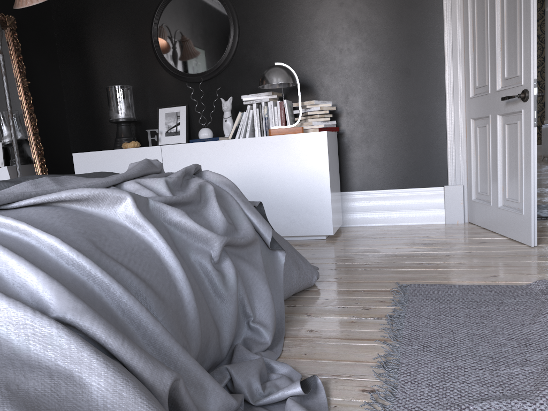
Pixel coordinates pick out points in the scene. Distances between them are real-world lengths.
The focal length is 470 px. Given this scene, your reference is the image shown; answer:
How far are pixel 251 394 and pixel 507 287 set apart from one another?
5.10 feet

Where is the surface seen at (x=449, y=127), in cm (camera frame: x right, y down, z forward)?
(151, -75, 408)

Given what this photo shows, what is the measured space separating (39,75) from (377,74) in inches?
131

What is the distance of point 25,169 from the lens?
14.4ft

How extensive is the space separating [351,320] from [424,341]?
0.37 metres

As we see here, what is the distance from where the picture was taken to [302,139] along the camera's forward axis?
382 cm

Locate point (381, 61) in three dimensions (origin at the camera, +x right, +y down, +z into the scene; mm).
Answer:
(949, -1353, 4177)

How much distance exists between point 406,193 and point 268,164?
130 cm

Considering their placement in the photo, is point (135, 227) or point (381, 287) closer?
point (135, 227)

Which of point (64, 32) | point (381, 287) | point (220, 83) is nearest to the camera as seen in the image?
point (381, 287)

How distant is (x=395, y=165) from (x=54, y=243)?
11.7ft

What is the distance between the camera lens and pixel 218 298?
175cm

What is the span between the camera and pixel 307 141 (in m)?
3.81

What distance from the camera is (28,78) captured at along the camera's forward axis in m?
4.65

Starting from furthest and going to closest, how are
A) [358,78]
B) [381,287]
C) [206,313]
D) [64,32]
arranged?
[64,32], [358,78], [381,287], [206,313]

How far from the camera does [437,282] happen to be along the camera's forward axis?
256 cm

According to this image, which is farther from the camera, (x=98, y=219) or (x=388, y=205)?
(x=388, y=205)

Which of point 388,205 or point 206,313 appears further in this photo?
point 388,205

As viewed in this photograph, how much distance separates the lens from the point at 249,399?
143 centimetres

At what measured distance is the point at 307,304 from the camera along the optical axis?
7.78 ft

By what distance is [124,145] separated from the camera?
4506 mm

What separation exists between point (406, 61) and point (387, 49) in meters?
0.20

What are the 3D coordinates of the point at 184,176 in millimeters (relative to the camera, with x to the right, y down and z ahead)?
(-425, -181, 2248)
